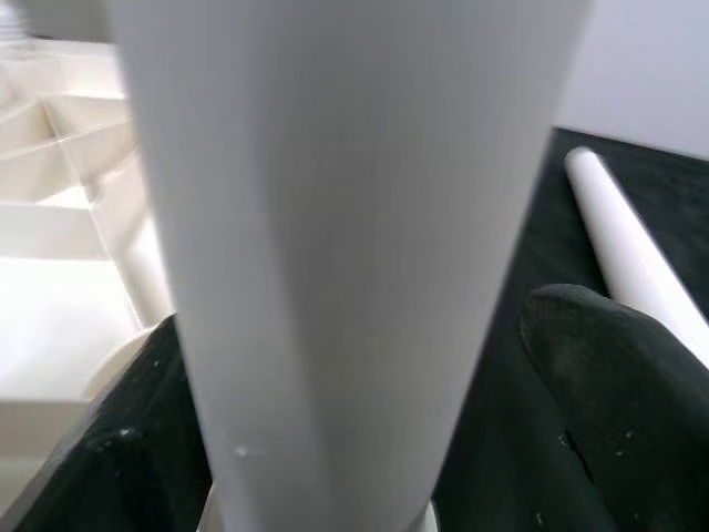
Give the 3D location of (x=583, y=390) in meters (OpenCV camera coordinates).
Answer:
(0.038, 0.022, 0.074)

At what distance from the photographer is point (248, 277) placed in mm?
70

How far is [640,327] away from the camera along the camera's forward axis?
68 millimetres

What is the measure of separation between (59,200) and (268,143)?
0.296 meters

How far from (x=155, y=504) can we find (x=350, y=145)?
0.057 metres

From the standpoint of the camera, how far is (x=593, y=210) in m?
0.304

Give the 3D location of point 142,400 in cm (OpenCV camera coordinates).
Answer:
(-2.8, 1.9, 6.1)

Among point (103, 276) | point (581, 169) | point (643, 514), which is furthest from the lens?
point (581, 169)

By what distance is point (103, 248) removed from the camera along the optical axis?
26.5 cm

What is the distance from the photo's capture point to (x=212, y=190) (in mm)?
74

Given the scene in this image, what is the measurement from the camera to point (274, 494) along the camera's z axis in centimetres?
6.5

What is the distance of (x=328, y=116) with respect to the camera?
67mm

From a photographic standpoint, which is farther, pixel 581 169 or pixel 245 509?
pixel 581 169

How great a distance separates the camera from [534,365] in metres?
0.092

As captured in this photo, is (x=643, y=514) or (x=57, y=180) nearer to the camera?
(x=643, y=514)

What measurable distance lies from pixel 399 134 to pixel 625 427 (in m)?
0.056

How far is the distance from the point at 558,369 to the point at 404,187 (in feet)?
0.140

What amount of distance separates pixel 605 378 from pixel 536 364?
2.2 cm

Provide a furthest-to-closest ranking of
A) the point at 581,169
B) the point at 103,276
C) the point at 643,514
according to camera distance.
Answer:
the point at 581,169
the point at 103,276
the point at 643,514

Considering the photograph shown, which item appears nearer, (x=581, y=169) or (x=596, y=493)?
(x=596, y=493)

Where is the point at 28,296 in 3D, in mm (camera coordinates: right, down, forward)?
(-164, 20, 229)

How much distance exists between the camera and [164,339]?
0.067 metres
